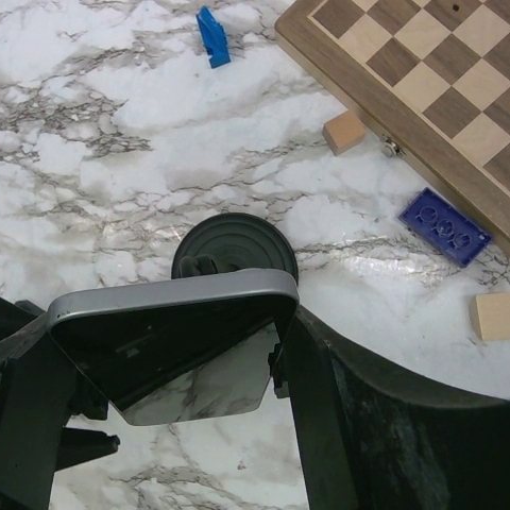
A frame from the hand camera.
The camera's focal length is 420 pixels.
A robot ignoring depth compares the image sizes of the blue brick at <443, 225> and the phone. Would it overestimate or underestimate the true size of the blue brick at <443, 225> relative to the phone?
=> Underestimate.
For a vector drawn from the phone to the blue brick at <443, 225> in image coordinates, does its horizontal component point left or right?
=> Right.
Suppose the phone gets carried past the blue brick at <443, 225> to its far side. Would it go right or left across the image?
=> Right.
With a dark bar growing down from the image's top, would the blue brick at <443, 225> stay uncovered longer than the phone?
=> No.
